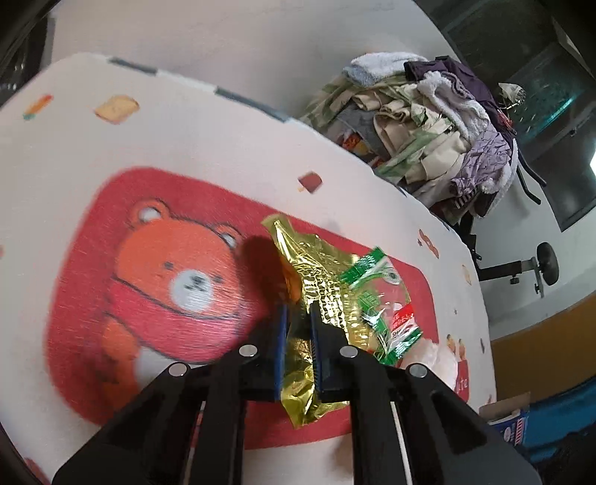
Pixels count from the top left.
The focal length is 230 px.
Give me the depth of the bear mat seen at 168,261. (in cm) 12.7
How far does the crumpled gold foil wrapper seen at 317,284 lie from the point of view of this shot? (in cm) 13.7
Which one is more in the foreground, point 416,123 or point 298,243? point 298,243
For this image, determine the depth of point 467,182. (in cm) 52.5
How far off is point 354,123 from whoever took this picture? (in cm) 66.3
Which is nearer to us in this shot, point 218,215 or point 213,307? point 213,307
